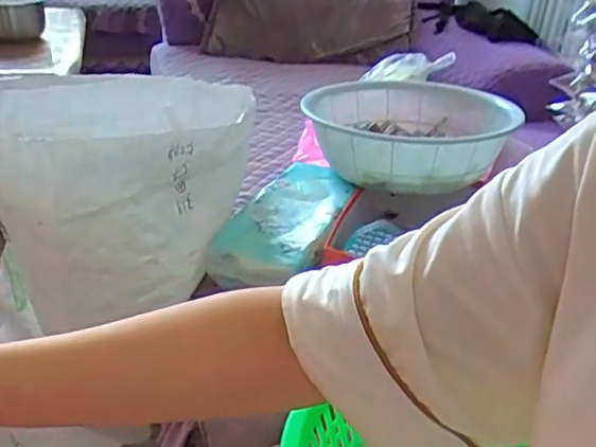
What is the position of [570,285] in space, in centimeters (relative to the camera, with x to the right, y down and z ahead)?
(11.4, 2.6, 26.3)

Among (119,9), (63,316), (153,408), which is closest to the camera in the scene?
(153,408)

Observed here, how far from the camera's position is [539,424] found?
0.281 metres

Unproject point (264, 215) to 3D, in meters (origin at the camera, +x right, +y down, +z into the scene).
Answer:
(-0.048, -0.011, 0.894)

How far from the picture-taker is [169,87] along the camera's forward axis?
91.2cm

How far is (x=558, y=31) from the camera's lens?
5.206 ft

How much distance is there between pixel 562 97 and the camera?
3.161 ft

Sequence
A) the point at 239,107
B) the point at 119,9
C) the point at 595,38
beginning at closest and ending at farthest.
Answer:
the point at 595,38 → the point at 239,107 → the point at 119,9

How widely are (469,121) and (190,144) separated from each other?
19.33 inches

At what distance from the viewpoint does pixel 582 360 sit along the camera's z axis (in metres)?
0.264

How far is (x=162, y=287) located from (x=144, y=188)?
130 mm

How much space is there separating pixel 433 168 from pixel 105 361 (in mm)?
587

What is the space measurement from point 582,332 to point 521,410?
57 millimetres

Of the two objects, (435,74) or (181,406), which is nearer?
(181,406)

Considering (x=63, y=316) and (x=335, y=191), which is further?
(x=335, y=191)

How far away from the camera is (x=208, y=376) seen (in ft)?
1.149

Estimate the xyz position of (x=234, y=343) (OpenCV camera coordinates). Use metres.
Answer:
(-0.036, 0.068, 0.355)

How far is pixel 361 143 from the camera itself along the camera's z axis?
852 millimetres

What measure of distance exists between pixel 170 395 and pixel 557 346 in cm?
20.4

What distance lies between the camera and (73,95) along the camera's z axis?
80.2 centimetres

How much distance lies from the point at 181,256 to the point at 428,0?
4.675 feet

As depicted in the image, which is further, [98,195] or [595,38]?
[595,38]

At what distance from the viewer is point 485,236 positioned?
0.950ft
